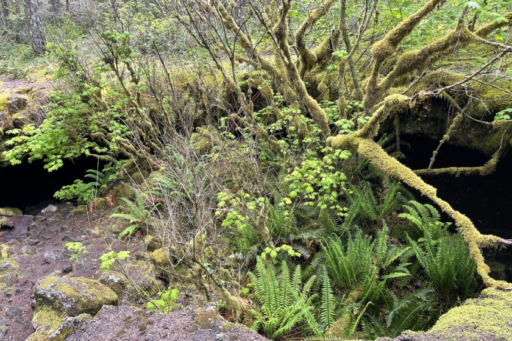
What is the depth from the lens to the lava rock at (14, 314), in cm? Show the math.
Edges: (5, 313), (22, 313)
Actual size across the line of sight ≈ 24.8 cm
Size in the image = 22 − 5 = 17 px
Focal length ≈ 300 px
Distance = focal length × actual size ÷ size in the image = 300 × 24.8 ÷ 17 = 437.6 cm
